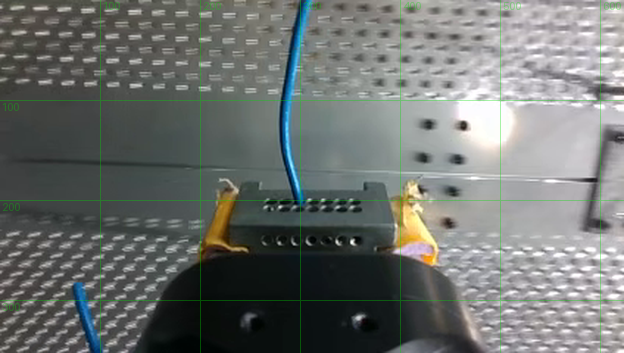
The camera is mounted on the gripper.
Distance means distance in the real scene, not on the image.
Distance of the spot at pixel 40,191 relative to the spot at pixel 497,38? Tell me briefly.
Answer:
Somewhere around 42.8 centimeters.
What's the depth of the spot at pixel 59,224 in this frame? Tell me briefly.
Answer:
Approximately 41.4 centimeters.
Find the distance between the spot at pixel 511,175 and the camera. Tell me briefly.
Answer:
Depth: 40.2 centimeters.
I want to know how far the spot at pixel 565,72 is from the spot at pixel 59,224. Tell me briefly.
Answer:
Somewhere around 47.5 centimeters.
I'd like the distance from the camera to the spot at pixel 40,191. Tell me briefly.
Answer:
Looks like 40.7 centimeters.
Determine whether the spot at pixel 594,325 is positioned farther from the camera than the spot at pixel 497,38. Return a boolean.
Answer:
true
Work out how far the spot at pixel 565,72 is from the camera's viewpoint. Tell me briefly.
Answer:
Maybe 38.1 centimeters.
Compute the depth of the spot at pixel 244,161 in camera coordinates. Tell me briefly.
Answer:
The camera is 40.0 centimeters from the spot at pixel 244,161.
